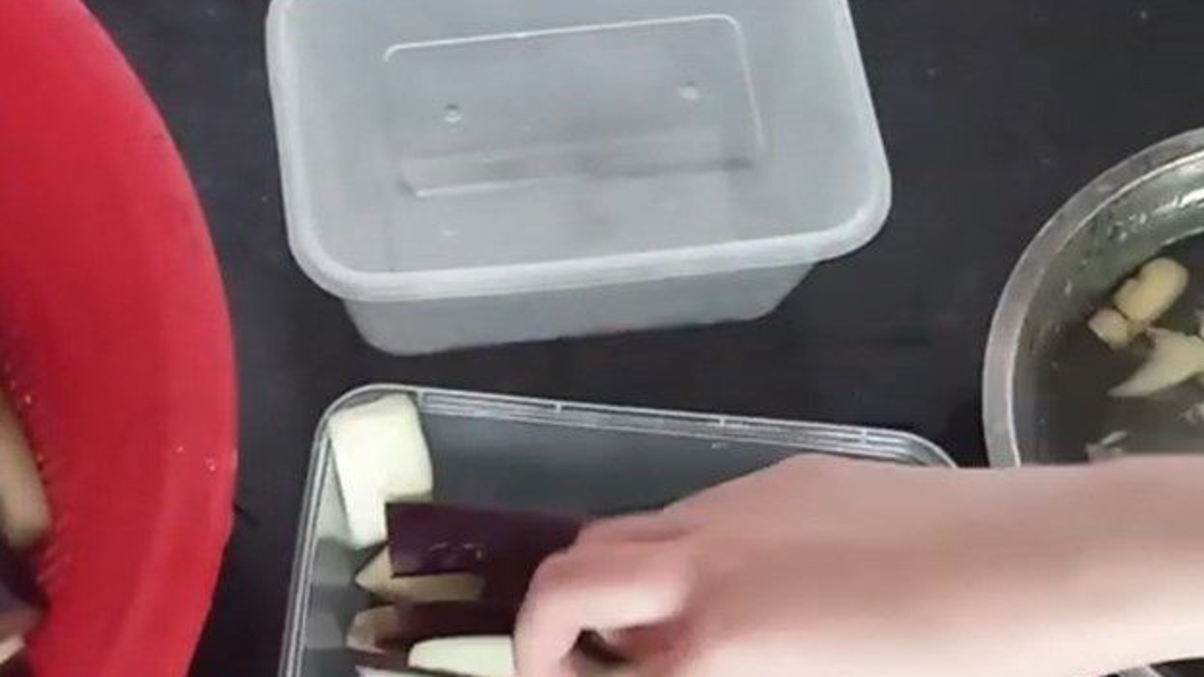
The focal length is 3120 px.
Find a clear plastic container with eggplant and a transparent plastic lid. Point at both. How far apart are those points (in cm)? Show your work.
Clear plastic container with eggplant: at (552, 485), depth ≈ 88.2 cm
Transparent plastic lid: at (574, 112), depth ≈ 93.7 cm
Offset across the image ≈ 11.1 cm
Depth offset = 93.7 - 88.2 = 5.5 cm
Straight-line distance = √(offset across the image² + depth offset²) = √(11.1² + 5.5²) = 12.4 cm
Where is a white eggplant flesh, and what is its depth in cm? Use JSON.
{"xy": [379, 461], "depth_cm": 84.5}
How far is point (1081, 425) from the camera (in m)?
0.878
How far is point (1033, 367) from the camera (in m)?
0.878
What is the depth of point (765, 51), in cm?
93.1
